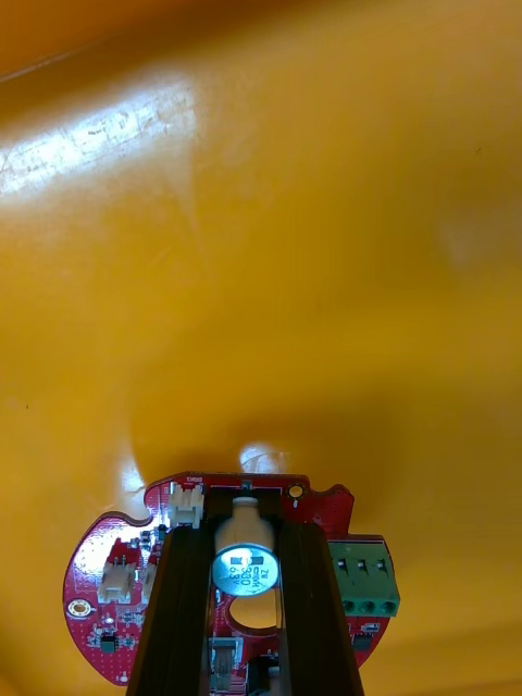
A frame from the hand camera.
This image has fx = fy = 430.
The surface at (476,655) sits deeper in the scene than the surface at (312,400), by 46 millimeters.
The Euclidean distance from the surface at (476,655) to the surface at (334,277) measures 174 millimeters.
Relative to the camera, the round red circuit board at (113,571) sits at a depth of 116 millimeters.
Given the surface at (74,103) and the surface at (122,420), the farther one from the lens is the surface at (122,420).
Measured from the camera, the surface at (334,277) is 112 millimeters away.
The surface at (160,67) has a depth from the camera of 94 millimeters.
